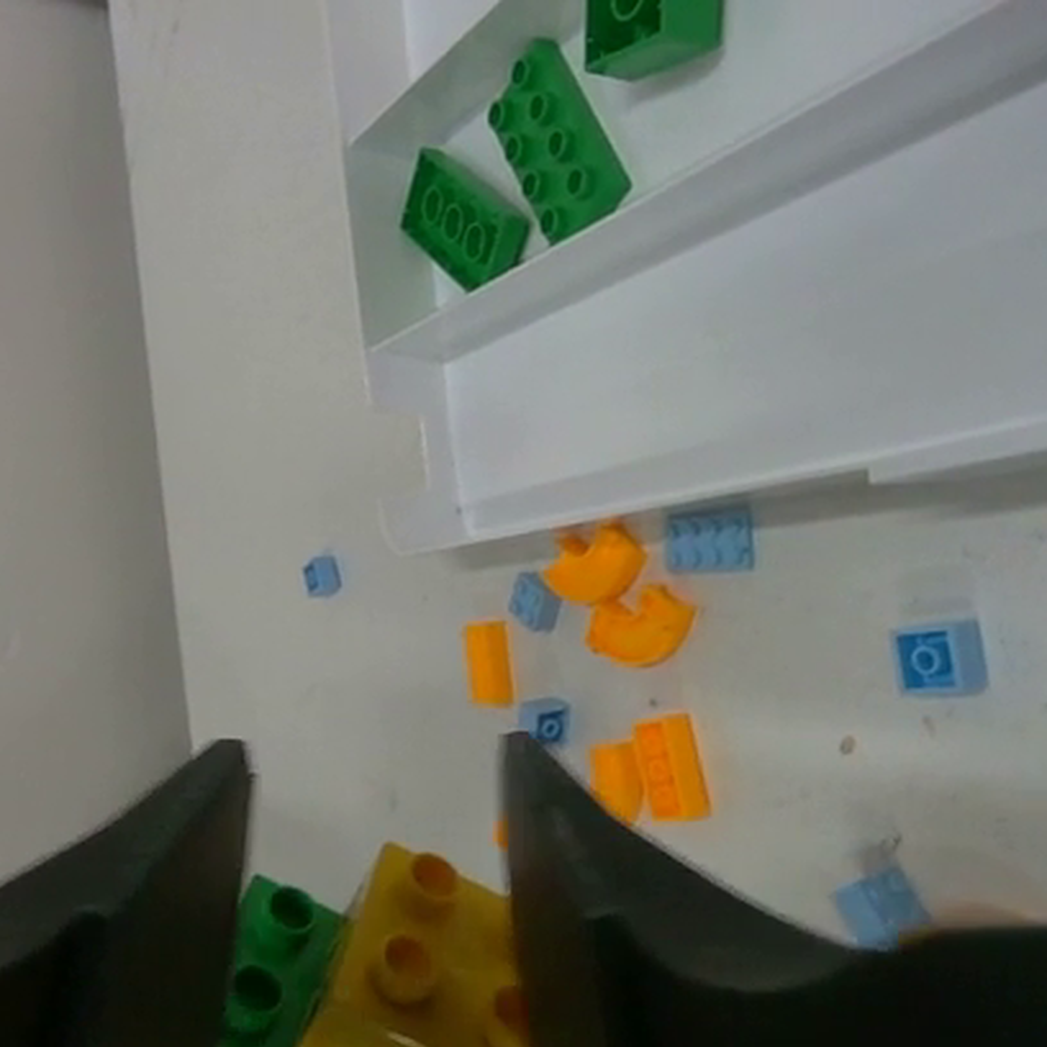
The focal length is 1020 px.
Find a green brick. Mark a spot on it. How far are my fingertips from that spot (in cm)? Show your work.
Where the fingertips would meet: at (374, 754), depth: about 14.9 cm
Green brick: at (555, 147), depth: about 31.5 cm
Ahead = object depth - fingertip depth = 31.5 - 14.9 = 16.6 cm
Right of the fingertips: about 5.1 cm
Down from the fingertips: about -16.8 cm
Straight-line distance = sqrt(ahead^2 + right^2 + down^2) = sqrt(16.6^2 + 5.1^2 + (-16.8)^2) = 24.2 cm
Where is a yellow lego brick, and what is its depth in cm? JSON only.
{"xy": [414, 1040], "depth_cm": 13.2}
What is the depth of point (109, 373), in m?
0.776
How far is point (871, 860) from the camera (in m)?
0.264
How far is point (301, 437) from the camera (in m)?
0.519
